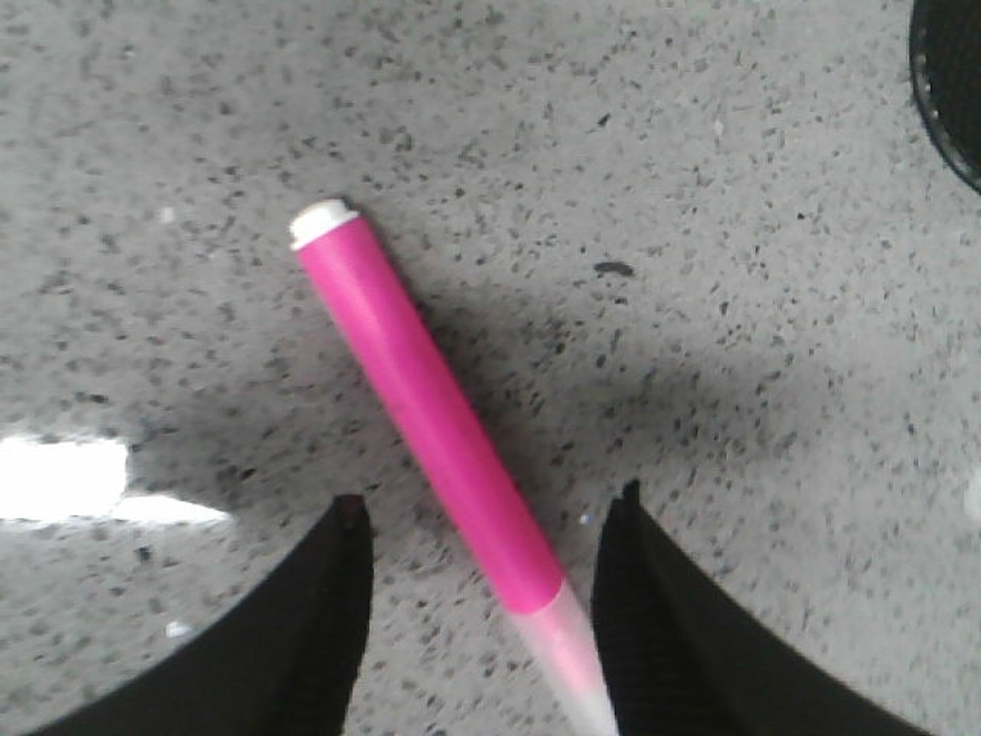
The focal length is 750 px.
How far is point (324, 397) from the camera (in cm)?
16.7
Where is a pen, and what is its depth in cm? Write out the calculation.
Location: (414, 399)
Opposite edges: (433, 489), (495, 452)
Apparent span = √((495 - 433)² + (489 - 452)²) = 72 px
Actual span ≈ 1.5 cm
Distance from the camera = focal length × actual span / apparent span = 750 × 1.5 / 72 = 15.6 cm
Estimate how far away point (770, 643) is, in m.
0.079
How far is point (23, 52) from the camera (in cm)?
15.1
